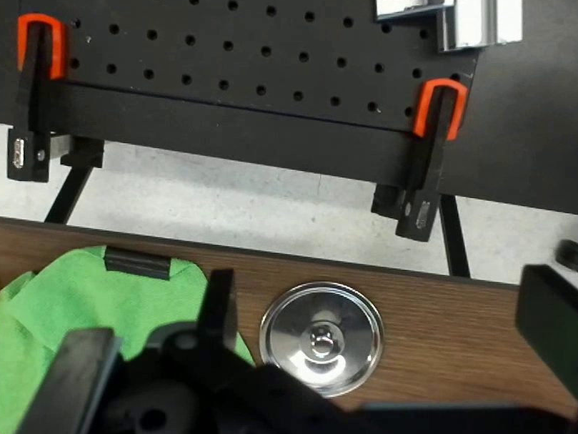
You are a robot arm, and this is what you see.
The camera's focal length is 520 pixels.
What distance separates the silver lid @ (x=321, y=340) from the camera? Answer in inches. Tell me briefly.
Close to 16.3 inches.
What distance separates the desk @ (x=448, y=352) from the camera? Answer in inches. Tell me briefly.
Close to 16.5 inches.
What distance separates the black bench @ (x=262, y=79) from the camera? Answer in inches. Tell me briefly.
Close to 14.4 inches.
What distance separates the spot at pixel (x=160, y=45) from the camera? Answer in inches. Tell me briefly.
Close to 14.2 inches.
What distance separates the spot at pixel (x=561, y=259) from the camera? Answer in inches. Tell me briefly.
Close to 43.6 inches.
